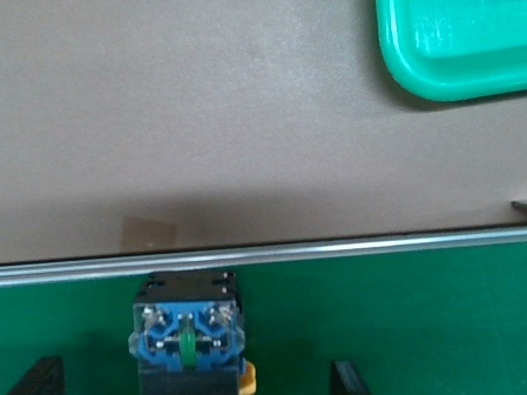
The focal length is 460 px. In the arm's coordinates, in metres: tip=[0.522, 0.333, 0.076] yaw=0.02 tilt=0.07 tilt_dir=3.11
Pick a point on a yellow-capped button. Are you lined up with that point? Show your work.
Yellow-capped button: at (190, 376)
Spot straight below the gripper: (200, 371)
Gap right in the picture ≈ 0.000 m
Gap up in the picture ≈ 0.010 m
Picture right, in the arm's axes = (cos(yaw), sin(yaw)) = (cos(0.02), sin(0.02)) = (1.000, 0.020)
Picture up, in the arm's axes = (-sin(yaw), cos(yaw)) = (-0.020, 1.000)
Move = gap right × picture right + gap up × picture up = 0.000 × (1.000, 0.020) + 0.010 × (-0.020, 1.000) = (0.000, 0.010) m
Goal = tip + move = (0.522, 0.333) + (0.000, 0.010) = (0.522, 0.343) m
Distance to move = √(0.000² + 0.010²) = 0.010 m
Lined up (within 0.02 m)? 0.010 < 0.02, so yes
